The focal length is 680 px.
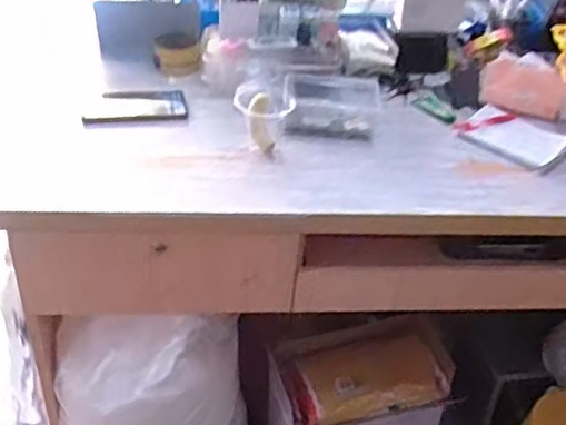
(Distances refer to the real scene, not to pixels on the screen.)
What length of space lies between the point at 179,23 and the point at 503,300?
0.75 m

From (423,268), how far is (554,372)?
0.47 metres

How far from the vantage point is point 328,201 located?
1071mm

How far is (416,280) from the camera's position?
3.464 feet

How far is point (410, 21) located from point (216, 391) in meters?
0.76

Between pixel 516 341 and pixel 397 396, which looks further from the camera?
pixel 516 341

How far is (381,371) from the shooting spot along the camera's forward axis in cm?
127.7

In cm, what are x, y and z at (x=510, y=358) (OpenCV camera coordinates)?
(48.3, 31.0, 143.7)

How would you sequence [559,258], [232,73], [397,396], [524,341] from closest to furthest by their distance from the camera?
[559,258]
[232,73]
[397,396]
[524,341]

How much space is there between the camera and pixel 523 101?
1.19 meters

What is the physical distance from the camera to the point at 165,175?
3.846 ft

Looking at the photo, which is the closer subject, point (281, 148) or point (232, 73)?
point (281, 148)

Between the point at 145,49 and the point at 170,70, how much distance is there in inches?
4.42

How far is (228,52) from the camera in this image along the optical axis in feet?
3.78

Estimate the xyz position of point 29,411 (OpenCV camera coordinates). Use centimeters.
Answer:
(-41.0, 32.1, 109.0)

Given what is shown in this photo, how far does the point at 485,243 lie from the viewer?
1049 mm

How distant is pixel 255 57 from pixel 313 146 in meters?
0.18

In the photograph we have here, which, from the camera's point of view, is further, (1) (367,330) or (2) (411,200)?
(1) (367,330)

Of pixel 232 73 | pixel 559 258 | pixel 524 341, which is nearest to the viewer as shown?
pixel 559 258

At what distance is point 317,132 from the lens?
1071mm

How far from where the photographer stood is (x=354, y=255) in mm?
1014

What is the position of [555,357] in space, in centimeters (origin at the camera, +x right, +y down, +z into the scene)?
(53.7, 28.6, 133.7)

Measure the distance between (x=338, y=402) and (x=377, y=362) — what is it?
4.13 inches
